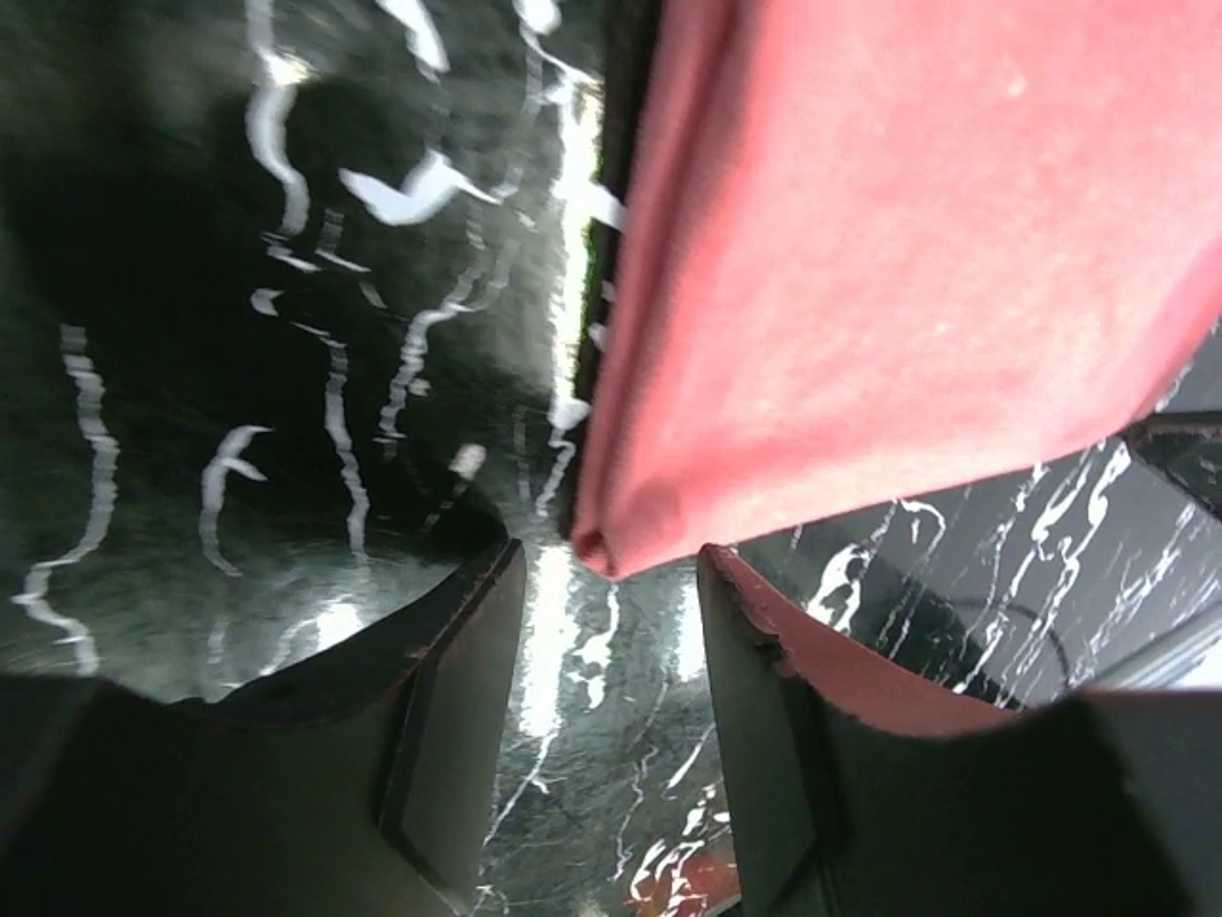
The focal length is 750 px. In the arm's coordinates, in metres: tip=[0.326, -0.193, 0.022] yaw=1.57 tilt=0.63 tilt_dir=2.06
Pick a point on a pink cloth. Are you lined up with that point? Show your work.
Pink cloth: at (923, 253)
Spot straight below the gripper: (581, 537)
Offset right in the picture ≈ 0.077 m
Offset up in the picture ≈ 0.051 m
Picture right, in the arm's axes = (cos(yaw), sin(yaw)) = (cos(1.57), sin(1.57)) = (0.001, 1.000)
Picture up, in the arm's axes = (-sin(yaw), cos(yaw)) = (-1.000, 0.001)
Move = offset right × picture right + offset up × picture up = 0.077 × (0.001, 1.000) + 0.051 × (-1.000, 0.001) = (-0.051, 0.077) m
Target = tip + move = (0.326, -0.193) + (-0.051, 0.077) = (0.275, -0.116) m
Length of the move = √((-0.051)² + 0.077²) = 0.092 m
Lined up (within 0.02 m)? 0.092 ≥ 0.02, so no
